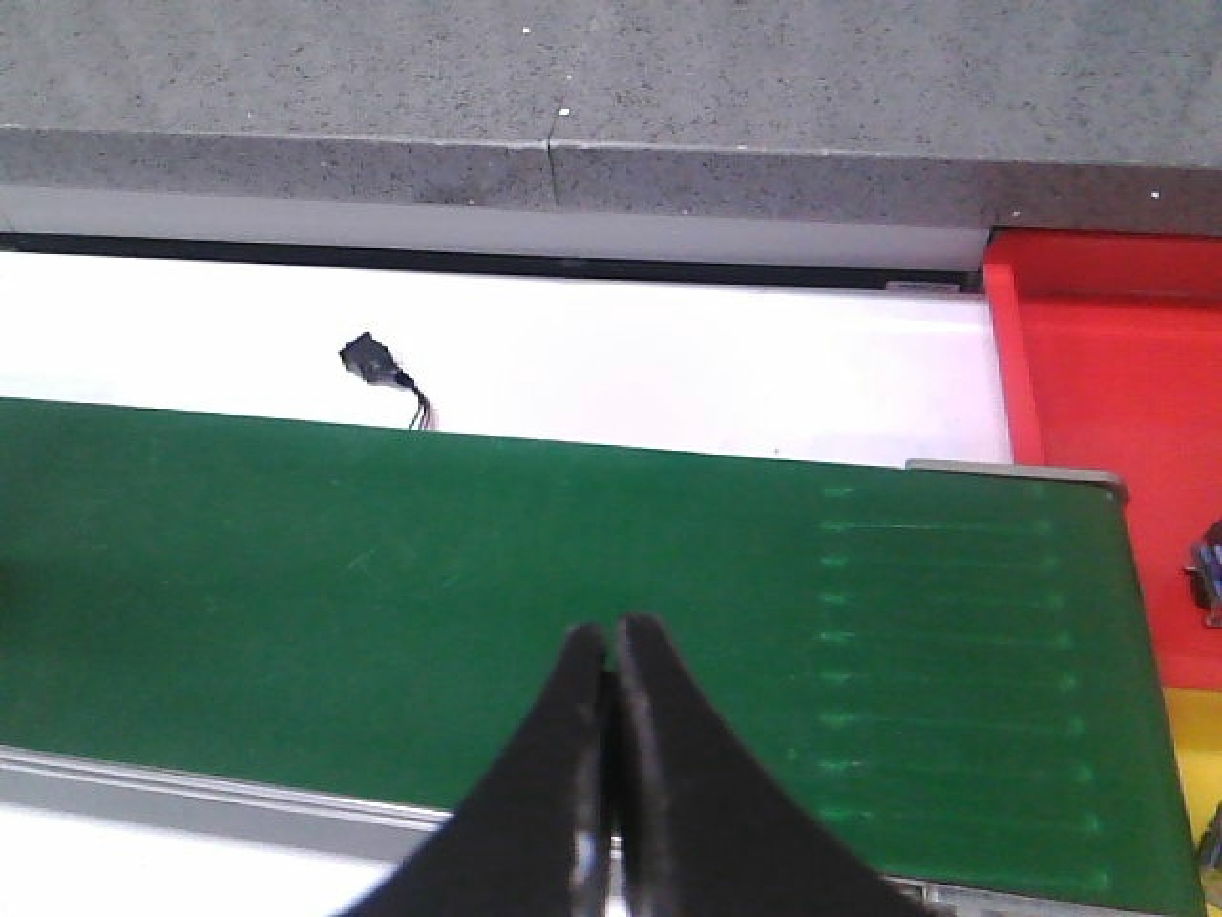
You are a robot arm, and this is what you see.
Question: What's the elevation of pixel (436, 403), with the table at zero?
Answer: About 0 mm

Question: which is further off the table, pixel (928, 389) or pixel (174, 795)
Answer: Pixel (174, 795)

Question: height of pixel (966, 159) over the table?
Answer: About 92 mm

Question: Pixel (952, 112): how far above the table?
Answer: About 93 mm

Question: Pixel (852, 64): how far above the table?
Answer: About 93 mm

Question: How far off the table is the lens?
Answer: About 364 mm

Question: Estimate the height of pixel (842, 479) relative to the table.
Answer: About 70 mm

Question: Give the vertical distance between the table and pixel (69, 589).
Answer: About 70 mm

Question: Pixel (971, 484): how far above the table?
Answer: About 70 mm

